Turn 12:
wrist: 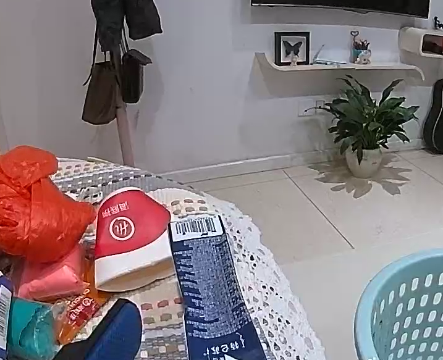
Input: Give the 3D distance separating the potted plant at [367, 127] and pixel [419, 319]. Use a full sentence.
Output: A string stretched from the potted plant at [367, 127] to pixel [419, 319] would measure 5.0 ft.
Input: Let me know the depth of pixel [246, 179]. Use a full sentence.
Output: Relative to the camera, pixel [246, 179] sits at a depth of 6.8 ft.
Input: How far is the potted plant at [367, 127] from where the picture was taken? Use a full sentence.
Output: The potted plant at [367, 127] appears at a camera distance of 5.8 ft.
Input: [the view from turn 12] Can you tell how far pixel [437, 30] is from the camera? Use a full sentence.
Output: Pixel [437, 30] sits 6.2 ft from the camera.
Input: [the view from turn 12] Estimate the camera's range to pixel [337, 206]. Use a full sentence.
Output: From where the picture was taken, pixel [337, 206] is about 5.8 ft away.
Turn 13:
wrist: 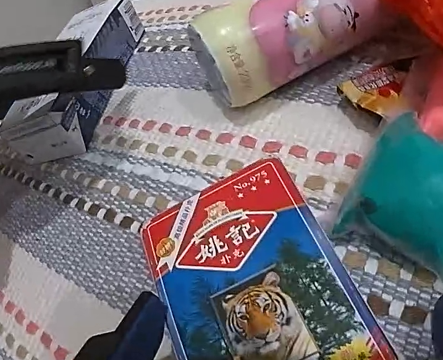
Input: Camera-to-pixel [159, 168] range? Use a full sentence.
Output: The range from the camera to pixel [159, 168] is 0.6 ft.
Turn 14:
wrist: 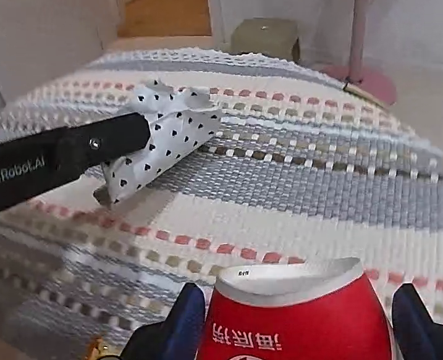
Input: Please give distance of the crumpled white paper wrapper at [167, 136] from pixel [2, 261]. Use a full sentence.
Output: The estimated distance from pixel [2, 261] to the crumpled white paper wrapper at [167, 136] is 0.5 ft.
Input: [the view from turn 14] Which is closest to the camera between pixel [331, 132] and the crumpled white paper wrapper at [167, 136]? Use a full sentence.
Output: Looking at pixel [331, 132] and the crumpled white paper wrapper at [167, 136], the camera sits closer to the crumpled white paper wrapper at [167, 136].
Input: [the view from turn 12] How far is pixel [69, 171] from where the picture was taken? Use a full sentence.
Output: Measured from the camera, pixel [69, 171] is 1.5 ft away.
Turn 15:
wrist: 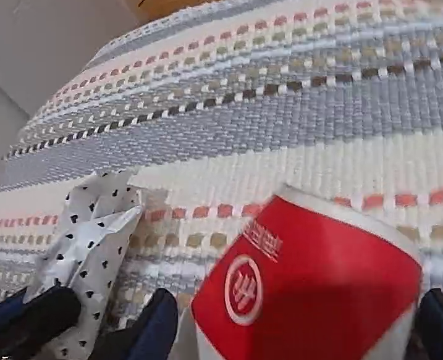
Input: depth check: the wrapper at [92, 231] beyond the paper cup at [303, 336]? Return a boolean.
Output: True
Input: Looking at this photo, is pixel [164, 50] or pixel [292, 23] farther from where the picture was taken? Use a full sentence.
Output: Of pixel [164, 50] and pixel [292, 23], the one farther from the camera is pixel [164, 50].
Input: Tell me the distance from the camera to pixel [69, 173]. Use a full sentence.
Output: Relative to the camera, pixel [69, 173] sits at a depth of 0.8 ft.
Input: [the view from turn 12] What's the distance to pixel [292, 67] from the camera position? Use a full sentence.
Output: From where the picture was taken, pixel [292, 67] is about 6.1 ft away.
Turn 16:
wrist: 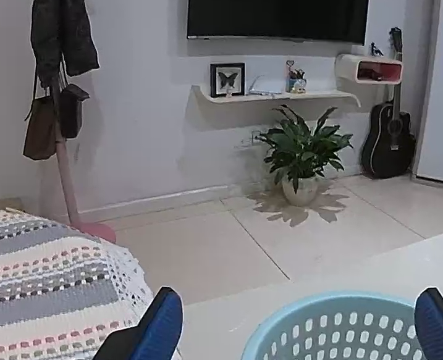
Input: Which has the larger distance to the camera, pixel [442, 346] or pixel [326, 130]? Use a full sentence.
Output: Comparing pixel [326, 130] and pixel [442, 346], the more distant object is pixel [326, 130].
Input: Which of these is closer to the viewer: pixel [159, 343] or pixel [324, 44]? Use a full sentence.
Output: Looking at pixel [159, 343] and pixel [324, 44], the camera sits closer to pixel [159, 343].
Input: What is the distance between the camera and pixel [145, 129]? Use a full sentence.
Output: In camera coordinates, pixel [145, 129] has a depth of 6.4 ft.
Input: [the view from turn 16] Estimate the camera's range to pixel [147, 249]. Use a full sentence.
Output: Judging by eye, pixel [147, 249] is 5.8 ft from the camera.
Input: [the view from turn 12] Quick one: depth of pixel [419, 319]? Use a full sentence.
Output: The camera is separated from pixel [419, 319] by 1.4 ft.
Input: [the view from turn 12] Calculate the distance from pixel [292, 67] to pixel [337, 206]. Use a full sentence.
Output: Measured point to point, pixel [292, 67] and pixel [337, 206] are 2.4 ft apart.
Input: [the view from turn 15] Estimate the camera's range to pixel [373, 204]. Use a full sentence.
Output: Looking through the camera, pixel [373, 204] is about 0.4 ft away.
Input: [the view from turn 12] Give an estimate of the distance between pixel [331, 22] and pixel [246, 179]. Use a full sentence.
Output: The distance from pixel [331, 22] to pixel [246, 179] is 3.2 ft.
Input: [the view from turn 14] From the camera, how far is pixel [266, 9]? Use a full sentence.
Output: Looking through the camera, pixel [266, 9] is about 5.4 ft away.
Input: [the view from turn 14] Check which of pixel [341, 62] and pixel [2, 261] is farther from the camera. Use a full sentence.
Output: Between pixel [341, 62] and pixel [2, 261], the more distant from the lens is pixel [341, 62].
